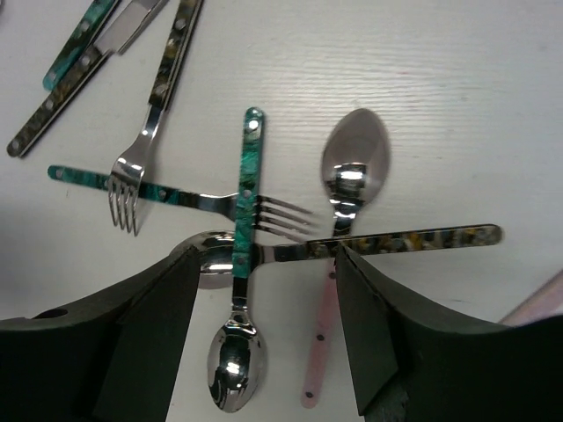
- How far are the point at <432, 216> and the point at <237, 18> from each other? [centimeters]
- Approximately 18.4cm.
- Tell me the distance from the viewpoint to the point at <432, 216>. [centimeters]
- Looks like 22.0cm.
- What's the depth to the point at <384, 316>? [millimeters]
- 82mm or so.
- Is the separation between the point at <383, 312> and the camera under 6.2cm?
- No
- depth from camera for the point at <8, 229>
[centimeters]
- 29.4cm from the camera.
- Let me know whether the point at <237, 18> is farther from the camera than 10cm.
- Yes
